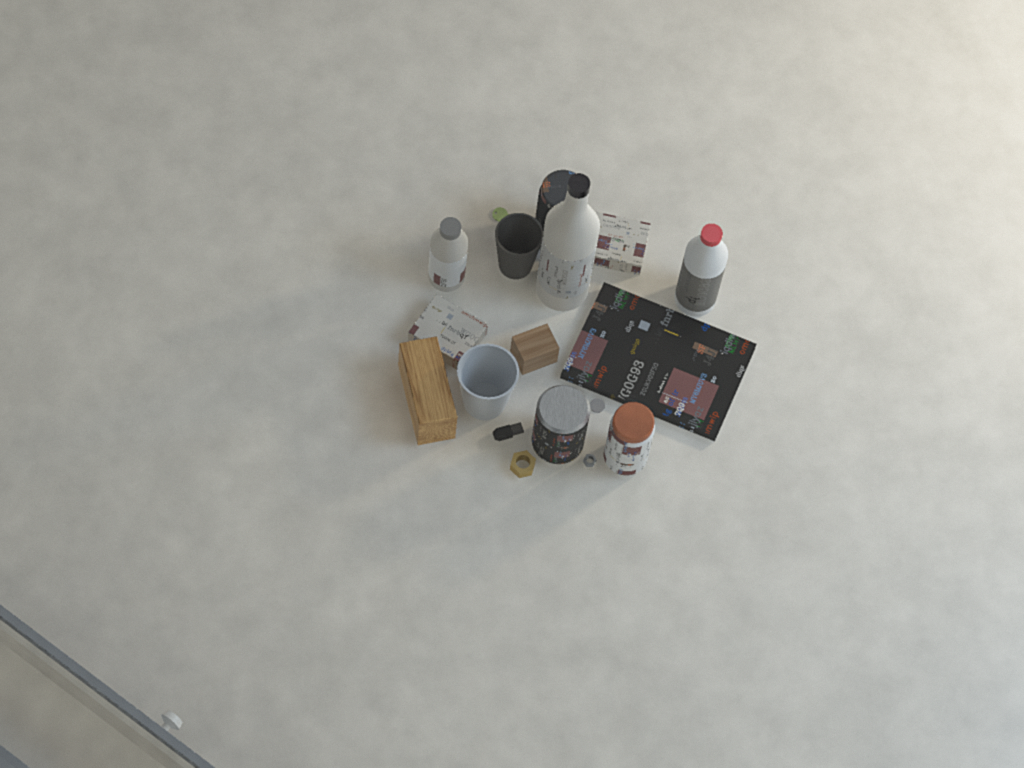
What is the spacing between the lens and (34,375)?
3.859 m

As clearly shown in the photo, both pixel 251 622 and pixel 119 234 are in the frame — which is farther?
pixel 119 234

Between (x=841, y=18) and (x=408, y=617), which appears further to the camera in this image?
(x=841, y=18)

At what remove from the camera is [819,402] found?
3916 mm

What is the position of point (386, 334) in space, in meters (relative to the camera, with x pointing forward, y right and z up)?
(3.921, -0.178, 0.070)

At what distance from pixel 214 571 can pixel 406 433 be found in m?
0.334

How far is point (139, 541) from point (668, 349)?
79.3cm

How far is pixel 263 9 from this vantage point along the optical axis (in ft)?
13.608

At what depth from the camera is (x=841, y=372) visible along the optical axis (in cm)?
393.9

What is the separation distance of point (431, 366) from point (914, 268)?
73.9cm

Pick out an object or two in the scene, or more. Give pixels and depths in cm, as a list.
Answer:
- book [659, 361]: 391.2 cm
- nut [519, 470]: 382.2 cm

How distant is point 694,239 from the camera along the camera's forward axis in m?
3.844

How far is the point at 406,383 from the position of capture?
12.603 feet

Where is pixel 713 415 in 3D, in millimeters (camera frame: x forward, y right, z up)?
(3880, 283, -44)

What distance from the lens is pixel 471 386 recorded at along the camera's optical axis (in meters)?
3.886

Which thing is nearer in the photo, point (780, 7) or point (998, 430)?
point (998, 430)

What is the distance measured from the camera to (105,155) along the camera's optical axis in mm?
4021

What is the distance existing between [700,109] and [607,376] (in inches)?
18.84
